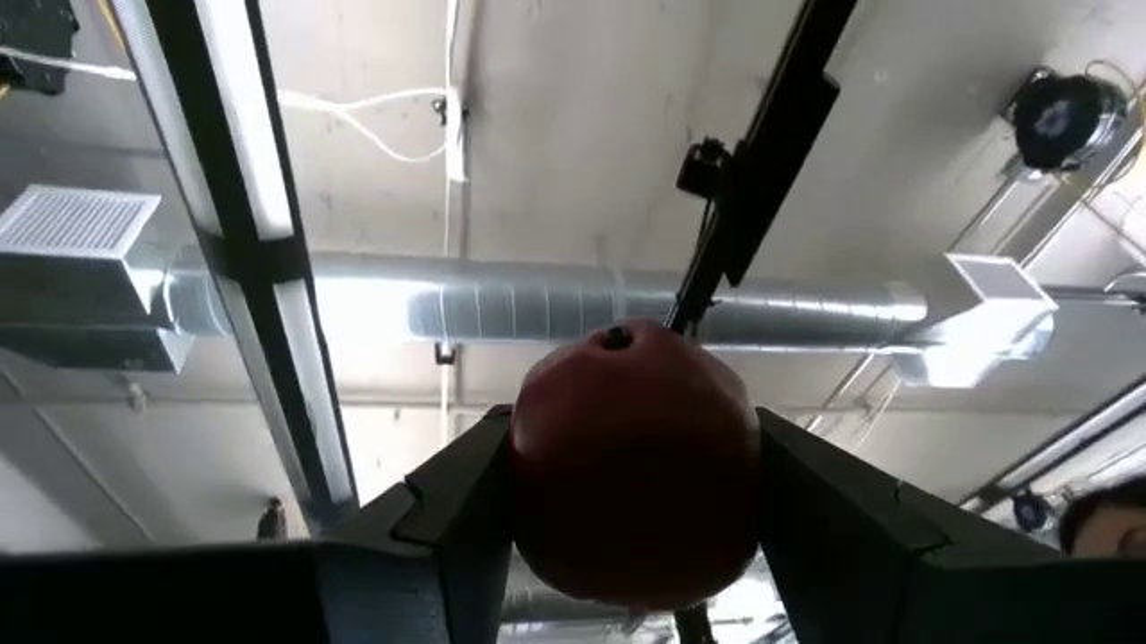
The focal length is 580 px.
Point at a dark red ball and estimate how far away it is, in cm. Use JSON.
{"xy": [634, 432], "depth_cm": 8.2}
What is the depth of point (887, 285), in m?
2.407
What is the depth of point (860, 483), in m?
0.074
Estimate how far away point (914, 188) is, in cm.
216.6
